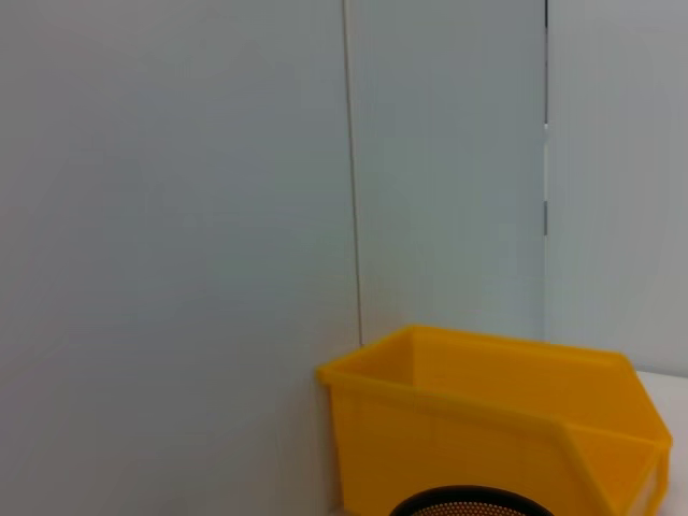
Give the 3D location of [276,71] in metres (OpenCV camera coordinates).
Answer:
(-0.040, -0.125, 0.436)

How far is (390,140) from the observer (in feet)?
1.80

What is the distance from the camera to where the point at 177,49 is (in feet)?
1.22

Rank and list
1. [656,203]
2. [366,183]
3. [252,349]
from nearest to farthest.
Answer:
[252,349]
[366,183]
[656,203]

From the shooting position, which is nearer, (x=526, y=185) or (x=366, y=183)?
(x=366, y=183)

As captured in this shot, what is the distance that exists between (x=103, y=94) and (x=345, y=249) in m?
0.23

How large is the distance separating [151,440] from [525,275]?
1.793 feet

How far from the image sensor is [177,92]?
0.37 m

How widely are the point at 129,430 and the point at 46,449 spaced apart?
47 millimetres

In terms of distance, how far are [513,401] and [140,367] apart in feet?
1.01

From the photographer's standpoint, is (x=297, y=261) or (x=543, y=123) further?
(x=543, y=123)

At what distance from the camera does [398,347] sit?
0.56 meters

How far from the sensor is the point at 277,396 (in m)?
0.46

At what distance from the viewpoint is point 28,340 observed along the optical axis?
1.034 ft

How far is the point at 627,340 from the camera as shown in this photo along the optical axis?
80.0 cm

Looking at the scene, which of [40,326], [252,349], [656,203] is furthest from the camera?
[656,203]

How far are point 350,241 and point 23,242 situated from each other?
25.9 centimetres

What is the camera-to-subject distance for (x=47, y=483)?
1.076 ft

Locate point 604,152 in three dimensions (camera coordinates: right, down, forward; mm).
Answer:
(315, -127, 776)

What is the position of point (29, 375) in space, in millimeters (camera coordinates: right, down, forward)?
(-147, 55, 317)

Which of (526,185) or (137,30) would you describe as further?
(526,185)

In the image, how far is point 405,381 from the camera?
571mm

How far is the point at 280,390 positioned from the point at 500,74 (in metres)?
0.44
